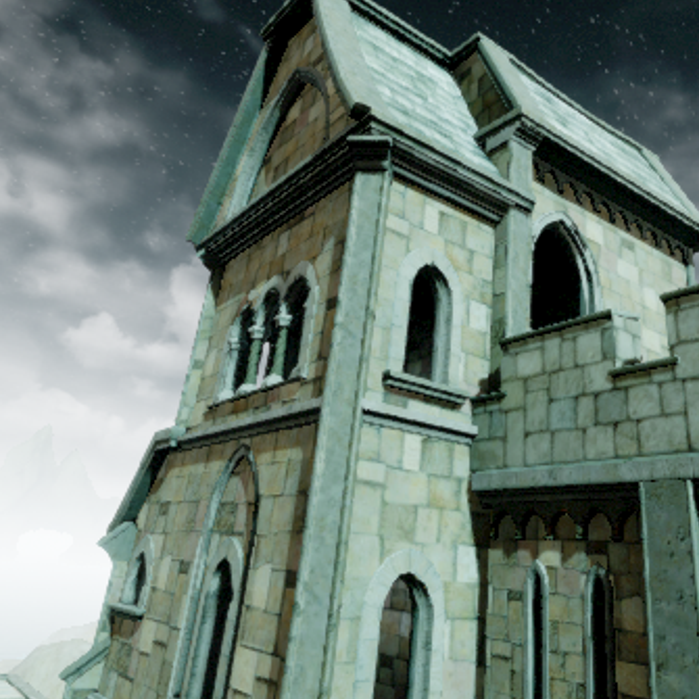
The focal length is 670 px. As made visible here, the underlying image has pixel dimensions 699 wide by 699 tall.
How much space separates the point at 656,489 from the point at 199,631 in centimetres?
701

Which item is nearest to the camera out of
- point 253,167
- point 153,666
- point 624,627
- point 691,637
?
point 691,637

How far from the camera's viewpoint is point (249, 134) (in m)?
14.5

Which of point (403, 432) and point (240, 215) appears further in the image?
point (240, 215)

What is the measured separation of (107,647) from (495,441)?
859 cm

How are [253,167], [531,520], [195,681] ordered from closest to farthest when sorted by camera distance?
1. [531,520]
2. [195,681]
3. [253,167]

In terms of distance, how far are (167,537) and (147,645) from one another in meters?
1.64

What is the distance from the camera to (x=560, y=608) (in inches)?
330

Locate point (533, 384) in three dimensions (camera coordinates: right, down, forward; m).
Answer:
(2.59, 0.46, 9.24)

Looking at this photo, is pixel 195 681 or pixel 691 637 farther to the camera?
pixel 195 681

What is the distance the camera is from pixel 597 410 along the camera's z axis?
821 centimetres

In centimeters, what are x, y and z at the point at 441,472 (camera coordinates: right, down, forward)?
(135, 168, 971)

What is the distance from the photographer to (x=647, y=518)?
7301 mm

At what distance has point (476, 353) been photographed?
1052 centimetres

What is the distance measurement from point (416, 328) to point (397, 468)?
9.25m

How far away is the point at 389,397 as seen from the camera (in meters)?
9.45

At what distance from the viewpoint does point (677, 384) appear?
24.0 feet

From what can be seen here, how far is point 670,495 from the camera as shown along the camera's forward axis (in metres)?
7.11

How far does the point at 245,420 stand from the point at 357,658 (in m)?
3.97

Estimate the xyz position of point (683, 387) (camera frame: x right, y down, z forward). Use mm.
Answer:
(3782, 415, 7245)

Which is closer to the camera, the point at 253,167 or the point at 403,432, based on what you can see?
the point at 403,432

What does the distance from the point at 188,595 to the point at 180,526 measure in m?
1.45

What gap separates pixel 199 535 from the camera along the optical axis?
1175 centimetres
